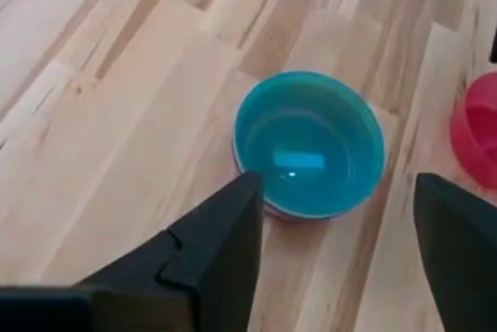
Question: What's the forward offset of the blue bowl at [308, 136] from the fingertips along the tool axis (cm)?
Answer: 28.9 centimetres

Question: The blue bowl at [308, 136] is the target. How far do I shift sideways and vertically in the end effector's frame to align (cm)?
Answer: 0.7 centimetres to the left; 10.6 centimetres down

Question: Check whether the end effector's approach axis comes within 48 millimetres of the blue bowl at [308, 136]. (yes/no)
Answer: no

